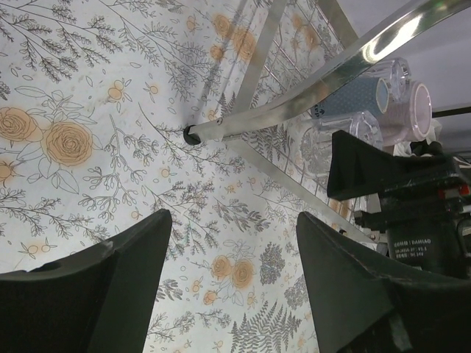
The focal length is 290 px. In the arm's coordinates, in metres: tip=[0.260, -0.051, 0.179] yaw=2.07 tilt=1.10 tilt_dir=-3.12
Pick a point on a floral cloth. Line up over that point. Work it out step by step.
Floral cloth: pixel (88, 110)
Spot straight below the gripper: (114, 204)
Gap right in the image ≈ -0.026 m
Gap up in the image ≈ 0.086 m
Image right, in the arm's axes = (cos(yaw), sin(yaw)) = (cos(2.07), sin(2.07)) = (-0.479, 0.878)
Image up, in the arm's axes = (-sin(yaw), cos(yaw)) = (-0.878, -0.479)
Move = gap right * image right + gap up * image up = -0.026 * (-0.479, 0.878) + 0.086 * (-0.878, -0.479) = (-0.063, -0.064) m
Target = tip + move = (0.260, -0.051) + (-0.063, -0.064) = (0.197, -0.115) m
Length of the move = sqrt((-0.063)^2 + (-0.064)^2) = 0.090 m
Lined up before moving (within 0.02 m)? 0.090 >= 0.02, so no
